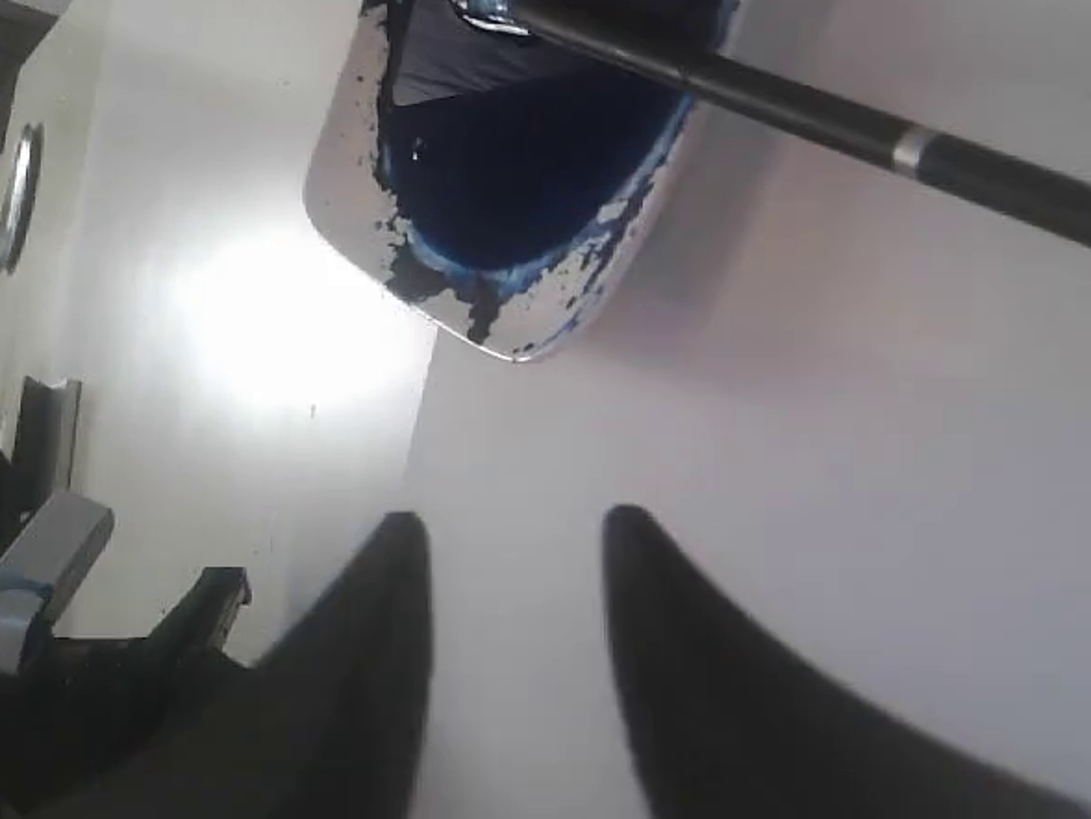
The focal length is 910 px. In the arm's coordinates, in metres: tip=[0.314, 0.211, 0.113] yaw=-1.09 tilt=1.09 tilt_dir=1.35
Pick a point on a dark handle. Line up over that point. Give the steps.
Dark handle: pixel (973, 171)
Where the gripper would land: (955, 591)
Offset right in the picture ≈ 0.029 m
Offset up in the picture ≈ 0.071 m
Picture right, in the arm's axes = (cos(yaw), sin(yaw)) = (cos(-1.09), sin(-1.09)) = (0.462, -0.887)
Picture up, in the arm's axes = (-sin(yaw), cos(yaw)) = (0.887, 0.462)
Move = offset right * picture right + offset up * picture up = 0.029 * (0.462, -0.887) + 0.071 * (0.887, 0.462) = (0.076, 0.007) m
New position = tip + move = (0.314, 0.211) + (0.076, 0.007) = (0.390, 0.218) m
Distance to move = sqrt(0.076^2 + 0.007^2) = 0.076 m
Lined up to begin with (within 0.02 m)? 0.076 >= 0.02, so no
